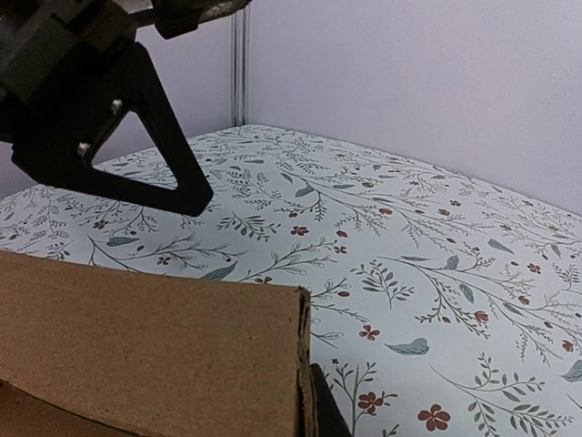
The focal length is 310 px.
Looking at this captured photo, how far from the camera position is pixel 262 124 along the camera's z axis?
28.22 inches

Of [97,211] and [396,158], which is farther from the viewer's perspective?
[396,158]

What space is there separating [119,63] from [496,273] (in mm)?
302

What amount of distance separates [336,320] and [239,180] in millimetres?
252

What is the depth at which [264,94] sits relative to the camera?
0.686 m

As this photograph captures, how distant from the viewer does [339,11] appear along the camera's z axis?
19.59 inches

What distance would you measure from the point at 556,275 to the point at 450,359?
17.7cm

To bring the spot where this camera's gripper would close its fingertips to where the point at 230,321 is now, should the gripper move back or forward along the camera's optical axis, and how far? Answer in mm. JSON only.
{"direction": "back", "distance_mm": 25}

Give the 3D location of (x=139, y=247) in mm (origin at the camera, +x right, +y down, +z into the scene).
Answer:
(-136, 27, 253)

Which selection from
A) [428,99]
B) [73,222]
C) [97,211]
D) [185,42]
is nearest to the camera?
[73,222]

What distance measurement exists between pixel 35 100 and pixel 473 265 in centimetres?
30.7

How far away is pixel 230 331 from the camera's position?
66 millimetres

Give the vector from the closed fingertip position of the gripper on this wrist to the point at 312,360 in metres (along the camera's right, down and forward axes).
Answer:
(0.010, 0.028, 0.068)

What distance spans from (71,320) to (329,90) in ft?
1.962

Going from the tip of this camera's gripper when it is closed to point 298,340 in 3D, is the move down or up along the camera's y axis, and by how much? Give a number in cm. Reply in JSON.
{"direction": "up", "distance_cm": 2.5}

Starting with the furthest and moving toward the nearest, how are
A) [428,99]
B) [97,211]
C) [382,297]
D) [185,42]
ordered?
[185,42] → [428,99] → [97,211] → [382,297]

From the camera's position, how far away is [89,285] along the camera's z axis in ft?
0.244

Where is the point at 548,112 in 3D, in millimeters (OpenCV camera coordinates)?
(388, -157, 339)

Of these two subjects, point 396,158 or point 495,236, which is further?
point 396,158

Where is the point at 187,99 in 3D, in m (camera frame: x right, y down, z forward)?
(-0.229, -0.256, 0.623)

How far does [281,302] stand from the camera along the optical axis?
0.075 metres

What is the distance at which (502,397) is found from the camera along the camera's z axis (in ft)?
0.419

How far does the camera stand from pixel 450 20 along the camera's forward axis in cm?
38.5

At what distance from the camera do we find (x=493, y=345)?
16.3 centimetres

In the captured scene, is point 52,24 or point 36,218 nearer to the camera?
point 52,24

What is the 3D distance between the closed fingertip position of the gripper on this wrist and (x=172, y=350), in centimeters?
4.9

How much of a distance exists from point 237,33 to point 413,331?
2.348 feet
